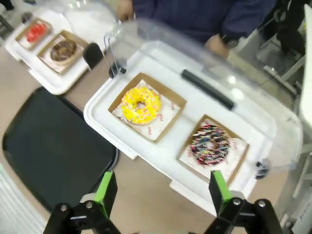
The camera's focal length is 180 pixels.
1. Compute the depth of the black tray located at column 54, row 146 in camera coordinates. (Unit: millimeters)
407 mm
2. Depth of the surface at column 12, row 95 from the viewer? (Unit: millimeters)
444 mm
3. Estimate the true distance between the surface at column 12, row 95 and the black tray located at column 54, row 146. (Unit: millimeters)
266 mm
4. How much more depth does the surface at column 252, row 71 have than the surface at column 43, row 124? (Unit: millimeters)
1121 mm
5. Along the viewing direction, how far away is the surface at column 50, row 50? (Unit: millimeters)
479 mm
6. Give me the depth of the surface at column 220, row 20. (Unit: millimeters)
437 mm
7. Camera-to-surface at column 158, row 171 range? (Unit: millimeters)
398 mm
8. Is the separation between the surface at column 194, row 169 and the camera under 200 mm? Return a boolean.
False
